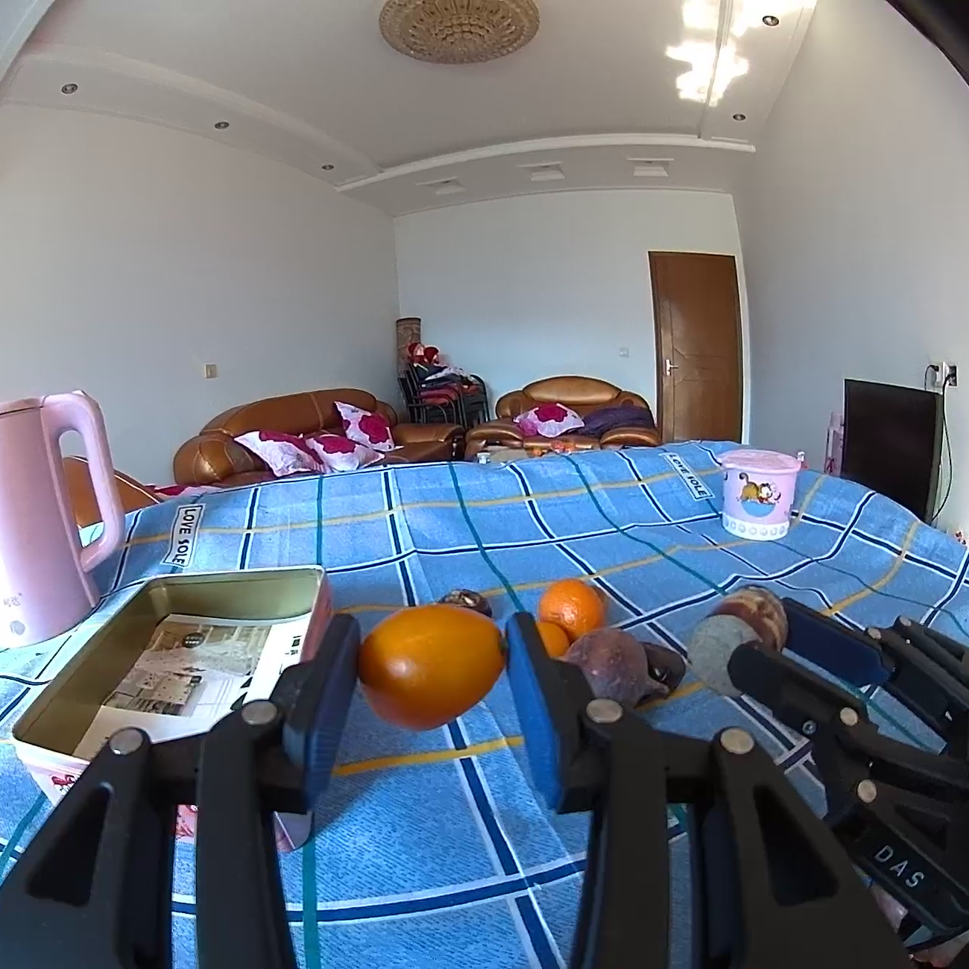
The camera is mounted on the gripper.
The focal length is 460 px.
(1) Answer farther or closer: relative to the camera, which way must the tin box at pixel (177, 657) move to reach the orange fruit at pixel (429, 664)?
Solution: Closer.
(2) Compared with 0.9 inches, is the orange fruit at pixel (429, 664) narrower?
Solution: Nope.
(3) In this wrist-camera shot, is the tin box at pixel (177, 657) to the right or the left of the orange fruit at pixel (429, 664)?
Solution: Left.
